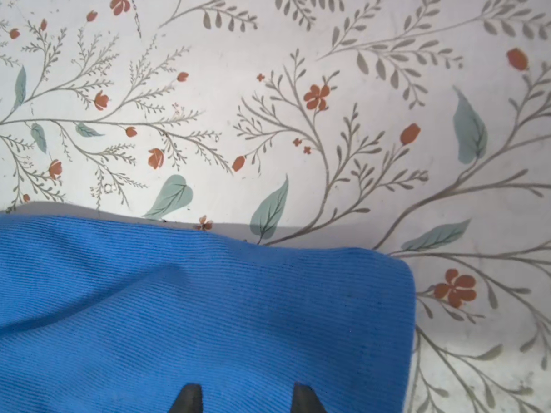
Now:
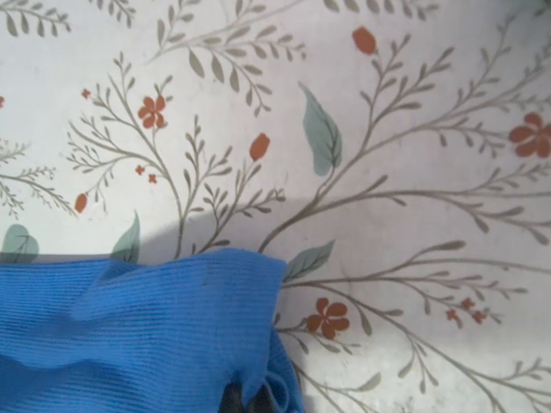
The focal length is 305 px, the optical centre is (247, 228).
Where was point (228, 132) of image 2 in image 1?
[383, 119]
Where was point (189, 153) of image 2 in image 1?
[344, 133]
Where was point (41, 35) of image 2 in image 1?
[230, 29]
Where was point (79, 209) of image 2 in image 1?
[236, 168]
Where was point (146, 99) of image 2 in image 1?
[313, 86]
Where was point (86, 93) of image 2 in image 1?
[260, 77]
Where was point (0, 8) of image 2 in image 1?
[200, 7]
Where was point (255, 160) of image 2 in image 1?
[404, 144]
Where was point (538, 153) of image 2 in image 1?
out of view
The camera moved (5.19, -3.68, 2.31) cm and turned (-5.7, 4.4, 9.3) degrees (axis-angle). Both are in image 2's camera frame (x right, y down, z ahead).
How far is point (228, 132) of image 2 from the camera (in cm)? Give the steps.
Same point in image 1: (383, 119)
Lens distortion: small, but non-square pixels can throw off triangulation
Estimated depth ≈ 12.2 cm
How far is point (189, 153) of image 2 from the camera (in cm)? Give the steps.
Same point in image 1: (344, 133)
Lens distortion: small
Without the rotation = (344, 133) rotated by (5.7, -4.4, -9.3) degrees = (303, 88)
Disparity in x = 303 − 189 = 114 px
Pixels from centre = 303 − 247 = 56 px
Depth = (focal length × move right − pixels from centre × move ahead) / disparity = (305 × 5.19 − 56 × 2.31) / 114 = (1582.95 − 129.36) / 114 = 1453.59 / 114 = 12.8 cm
